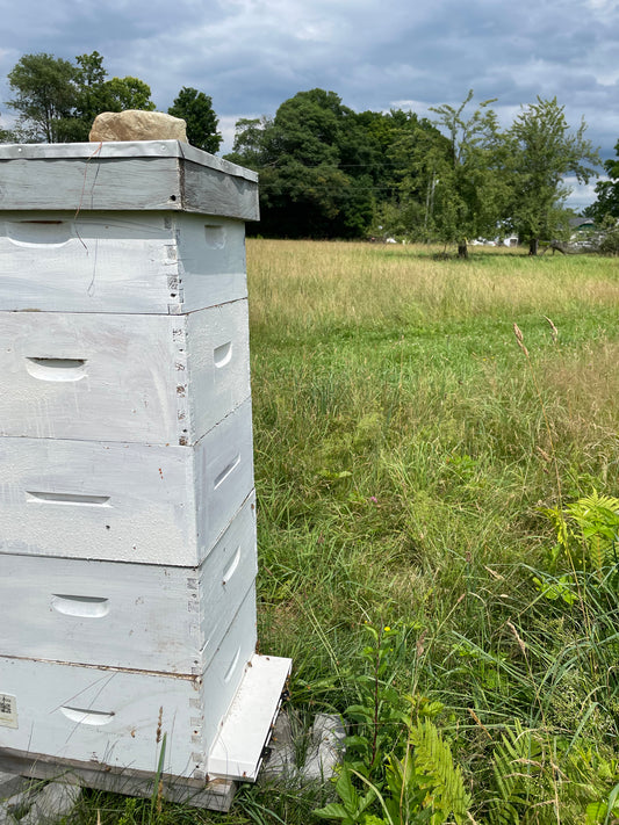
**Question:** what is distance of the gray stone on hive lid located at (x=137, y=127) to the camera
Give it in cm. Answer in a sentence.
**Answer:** In this image, the depth of the gray stone on hive lid located at (x=137, y=127) is roughly 149.8 cm.

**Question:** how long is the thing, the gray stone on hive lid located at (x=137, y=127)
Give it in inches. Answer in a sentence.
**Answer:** In the real world, the longest dimension of the gray stone on hive lid located at (x=137, y=127) is about 7.1 in.

